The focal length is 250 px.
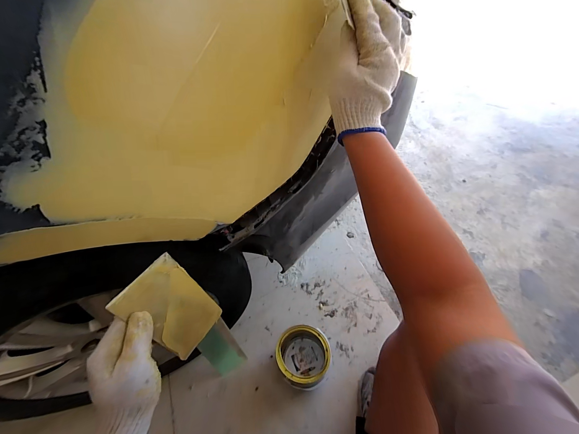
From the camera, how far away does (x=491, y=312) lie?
279 millimetres

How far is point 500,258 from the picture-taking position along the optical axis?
1.042 metres

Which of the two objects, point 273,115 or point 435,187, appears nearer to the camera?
point 273,115

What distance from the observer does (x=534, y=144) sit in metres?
1.441

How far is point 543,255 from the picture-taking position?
1043mm

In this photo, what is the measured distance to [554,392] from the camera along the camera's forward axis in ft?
2.644

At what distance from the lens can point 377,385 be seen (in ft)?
1.583

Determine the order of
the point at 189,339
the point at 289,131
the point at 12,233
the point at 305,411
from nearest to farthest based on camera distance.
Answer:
the point at 12,233 → the point at 189,339 → the point at 289,131 → the point at 305,411

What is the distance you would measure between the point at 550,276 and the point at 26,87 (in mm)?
1495

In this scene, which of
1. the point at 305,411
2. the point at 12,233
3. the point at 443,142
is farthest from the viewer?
the point at 443,142

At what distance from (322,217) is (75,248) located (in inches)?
18.86

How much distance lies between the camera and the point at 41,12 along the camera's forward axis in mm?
218

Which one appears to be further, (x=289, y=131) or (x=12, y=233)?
(x=289, y=131)

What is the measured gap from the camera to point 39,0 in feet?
0.702

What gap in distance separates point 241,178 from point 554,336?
3.841ft

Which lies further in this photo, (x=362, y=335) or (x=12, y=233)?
(x=362, y=335)

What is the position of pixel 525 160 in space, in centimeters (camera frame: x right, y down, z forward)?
(125.8, -30.1, 135.3)

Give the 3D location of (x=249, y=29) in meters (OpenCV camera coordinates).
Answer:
(-0.050, -0.235, 0.318)

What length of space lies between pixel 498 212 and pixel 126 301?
1469mm

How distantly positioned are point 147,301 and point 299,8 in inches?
16.58

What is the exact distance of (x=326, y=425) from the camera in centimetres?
72.7

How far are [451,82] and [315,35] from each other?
1.927 m

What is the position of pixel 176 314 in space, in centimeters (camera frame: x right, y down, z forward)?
(-15.6, 13.5, 35.1)
